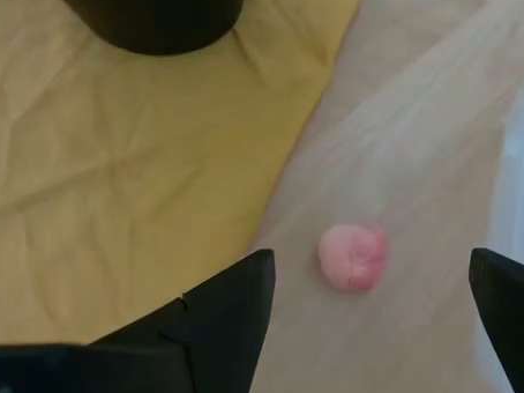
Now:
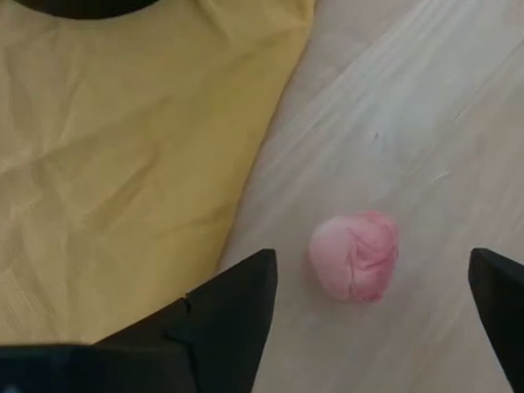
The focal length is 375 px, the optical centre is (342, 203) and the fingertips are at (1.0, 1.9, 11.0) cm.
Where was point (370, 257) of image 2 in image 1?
[366, 255]
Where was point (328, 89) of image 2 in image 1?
[341, 123]
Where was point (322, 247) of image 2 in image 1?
[328, 246]
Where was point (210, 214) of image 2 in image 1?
[243, 214]
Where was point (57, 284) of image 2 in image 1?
[120, 261]
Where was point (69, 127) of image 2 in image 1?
[136, 141]
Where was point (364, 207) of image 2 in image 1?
[363, 218]
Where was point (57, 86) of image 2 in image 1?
[129, 108]
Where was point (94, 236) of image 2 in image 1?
[151, 226]
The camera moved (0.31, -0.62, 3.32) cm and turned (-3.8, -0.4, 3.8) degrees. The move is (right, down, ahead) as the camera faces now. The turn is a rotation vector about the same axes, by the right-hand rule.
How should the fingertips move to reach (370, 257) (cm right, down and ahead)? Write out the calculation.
Match in image 1: (366, 255)
Lens distortion: small
Without the rotation = (366, 255) rotated by (3.8, 0.4, -3.8) degrees = (371, 228)
Parallax in y = 228 - 257 = -29 px
Pixels from centre = 228 - 203 = 25 px
Depth = (focal length * move down - pixels from centre * move ahead) / parallax = (375 * (-0.62) - 25 * 3.32) / (-29) = (-232.5 - 83) / (-29) = -315.5 / (-29) = 10.9 cm
Right of the camera = (x - centre x) * depth / focal length = (370 - 342) * 10.9 / 375 = 0.8 cm
Down from the camera = (y - centre y) * depth / focal length = (257 - 203) * 10.9 / 375 = 1.6 cm
Offset = (right, down, depth) - fingertips = (0.8, 1.6, 10.9) - (1.0, 1.9, 11.0) = (-0.2, -0.3, -0.1) cm
Would closing now pinch that exact spot? yes
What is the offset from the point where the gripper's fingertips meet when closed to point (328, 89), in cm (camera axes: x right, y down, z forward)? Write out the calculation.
Match in image 1: (341, 123)
Lens distortion: small
Without the rotation = (341, 123) rotated by (3.8, 0.4, -3.8) degrees = (337, 97)
Parallax in x = 337 - 328 = 9 px, too small to triangulate
Estimated depth ~ 14.7 cm
Right of the camera = (x - centre x) * depth / focal length = (328 - 342) * 14.7 / 375 = -0.5 cm
Down from the camera = (y - centre y) * depth / focal length = (89 - 203) * 14.7 / 375 = -4.5 cm
Offset = (right, down, depth) - fingertips = (-0.5, -4.5, 14.7) - (1.0, 1.9, 11.0) = (-1.5, -6.4, 3.7) cm
Would closing now pinch that exact spot? no
